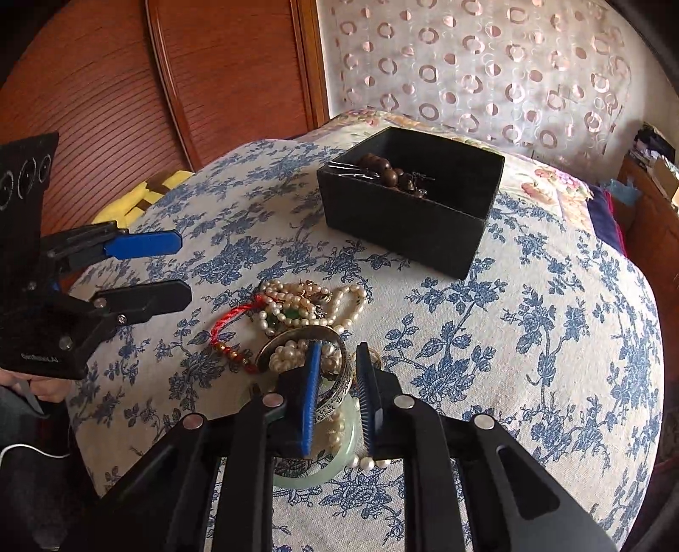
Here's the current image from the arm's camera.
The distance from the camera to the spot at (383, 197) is 16.7 centimeters.
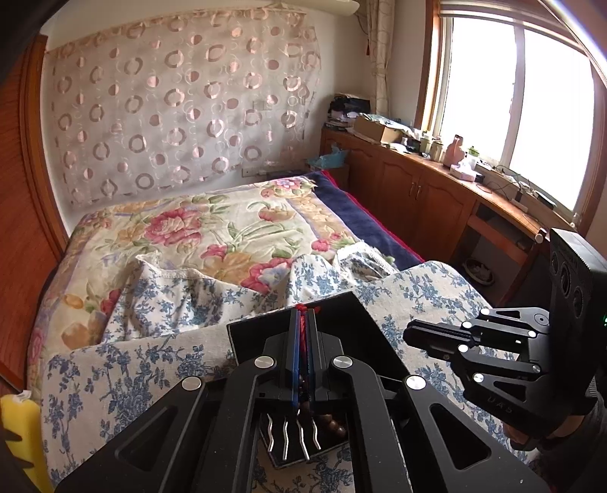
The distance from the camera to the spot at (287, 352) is 8.6 centimeters.
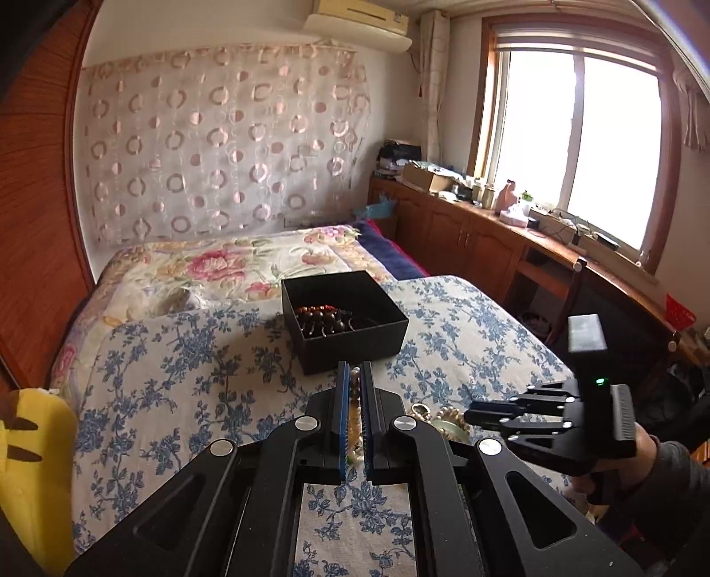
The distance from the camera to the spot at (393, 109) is 195.6 centimeters.
